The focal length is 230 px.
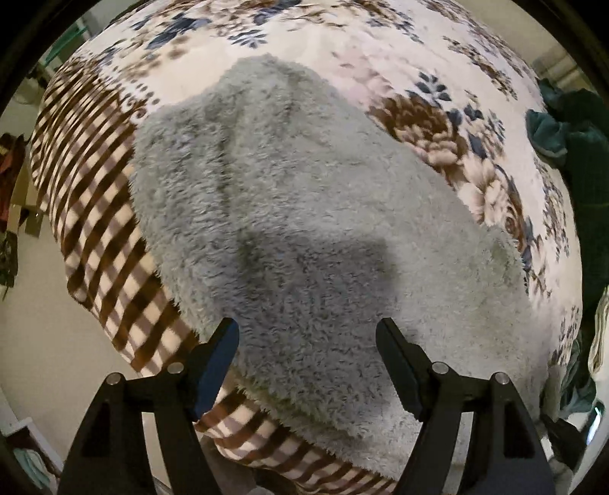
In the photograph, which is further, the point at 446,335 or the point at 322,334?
the point at 446,335

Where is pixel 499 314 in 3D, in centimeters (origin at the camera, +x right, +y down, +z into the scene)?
(24.0, 7.2, 20.6)

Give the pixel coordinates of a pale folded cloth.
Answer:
(600, 335)

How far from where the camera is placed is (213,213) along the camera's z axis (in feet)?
0.543

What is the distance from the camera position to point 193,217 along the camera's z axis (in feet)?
0.531

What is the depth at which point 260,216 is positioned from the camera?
0.568ft

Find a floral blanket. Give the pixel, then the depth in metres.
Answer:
(438, 114), 0.245 metres

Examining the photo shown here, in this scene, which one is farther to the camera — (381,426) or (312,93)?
(312,93)

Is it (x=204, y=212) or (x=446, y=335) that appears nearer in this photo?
(x=204, y=212)

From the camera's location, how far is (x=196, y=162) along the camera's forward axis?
163mm

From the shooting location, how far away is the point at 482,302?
20.7cm

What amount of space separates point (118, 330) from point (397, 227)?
0.293 metres

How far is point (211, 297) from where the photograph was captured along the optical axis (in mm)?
161

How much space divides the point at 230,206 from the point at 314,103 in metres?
0.128

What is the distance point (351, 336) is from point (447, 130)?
0.298 m

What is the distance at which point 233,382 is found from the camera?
17.3 cm

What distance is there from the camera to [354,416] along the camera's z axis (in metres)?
0.162

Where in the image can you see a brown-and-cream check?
(99, 213)

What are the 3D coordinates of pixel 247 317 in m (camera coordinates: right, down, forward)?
(-0.043, 0.045, 0.163)

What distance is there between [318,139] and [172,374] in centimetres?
20.0
